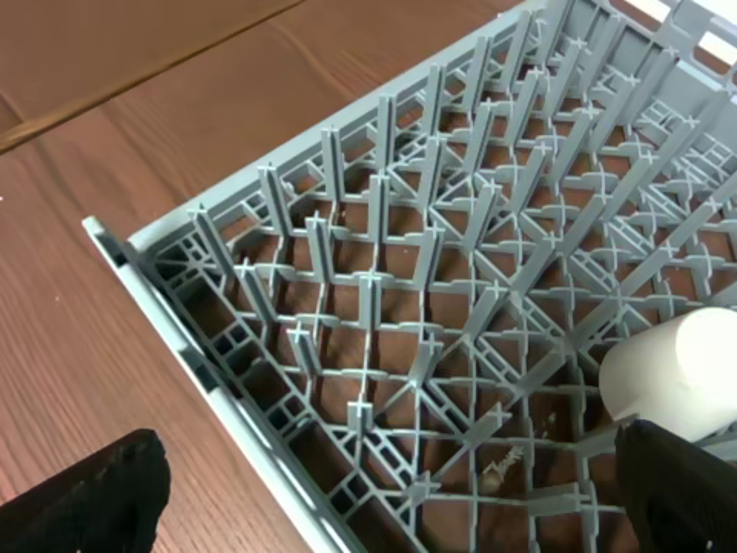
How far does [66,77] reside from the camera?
1.495 ft

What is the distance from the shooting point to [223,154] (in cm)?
46.0

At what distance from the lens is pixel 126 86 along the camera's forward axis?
0.49 metres

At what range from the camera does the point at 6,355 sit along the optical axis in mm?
372

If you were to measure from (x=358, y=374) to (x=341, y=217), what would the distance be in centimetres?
13.5

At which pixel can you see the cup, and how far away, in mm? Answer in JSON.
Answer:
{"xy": [690, 374], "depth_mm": 260}

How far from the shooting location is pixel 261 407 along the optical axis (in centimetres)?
34.9

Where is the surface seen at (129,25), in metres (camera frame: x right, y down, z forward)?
(-0.216, -0.228, 0.456)

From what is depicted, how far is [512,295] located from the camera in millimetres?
378

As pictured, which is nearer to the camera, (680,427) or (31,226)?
(680,427)

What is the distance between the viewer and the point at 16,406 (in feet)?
1.17

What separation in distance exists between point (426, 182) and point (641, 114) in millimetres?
237

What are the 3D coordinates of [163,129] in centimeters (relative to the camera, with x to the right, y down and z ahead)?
(-19.2, -13.8, 47.3)

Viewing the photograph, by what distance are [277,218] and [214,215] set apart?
0.05 meters

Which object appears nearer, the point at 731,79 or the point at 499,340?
the point at 499,340

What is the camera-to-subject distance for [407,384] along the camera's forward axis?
0.35m

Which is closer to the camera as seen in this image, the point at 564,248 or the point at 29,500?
the point at 29,500

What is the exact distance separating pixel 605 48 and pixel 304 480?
0.47m
